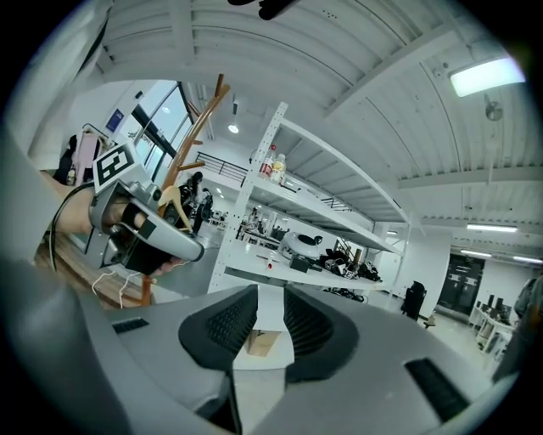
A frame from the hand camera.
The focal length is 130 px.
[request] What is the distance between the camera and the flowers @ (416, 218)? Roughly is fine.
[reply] I can't spot any flowers.
[request] What's the camera's distance to the rack @ (199, 118)? Roughly is fine.
[reply] Looks like 34 cm.
